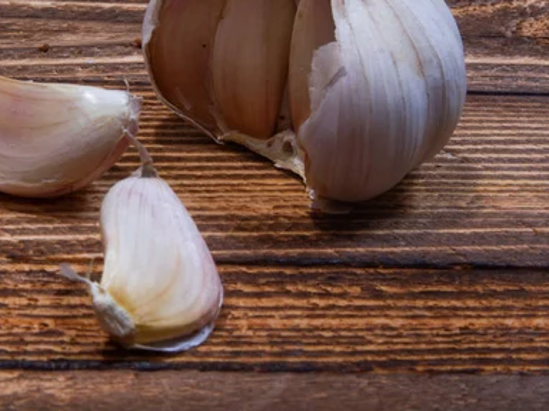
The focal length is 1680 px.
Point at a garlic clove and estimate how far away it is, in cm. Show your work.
Pixel: (153, 269)
Edge pixels: (135, 141), (169, 351)
Size in pixels = sqrt((169 - 135)**2 + (351 - 141)**2) = 213 px
Physical size ~ 3.2 cm
Distance = focal length * physical size / size in pixels = 1680 * 3.2 / 213 = 25.2 cm
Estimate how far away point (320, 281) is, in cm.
26.6
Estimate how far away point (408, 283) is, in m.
0.27
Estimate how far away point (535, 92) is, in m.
0.34
